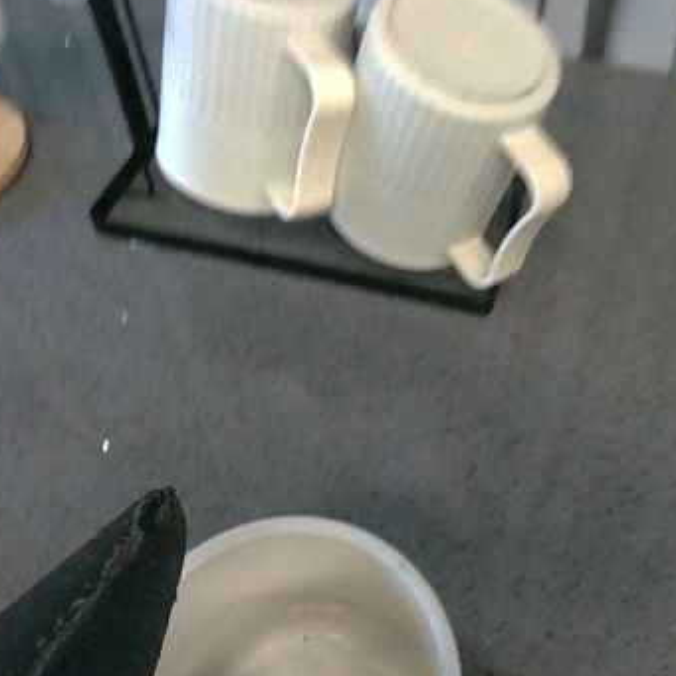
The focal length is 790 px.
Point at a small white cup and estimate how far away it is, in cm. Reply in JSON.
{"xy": [456, 64], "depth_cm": 28.8}
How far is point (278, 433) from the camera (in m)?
0.359
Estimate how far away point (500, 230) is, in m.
0.346
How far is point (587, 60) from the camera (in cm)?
55.7
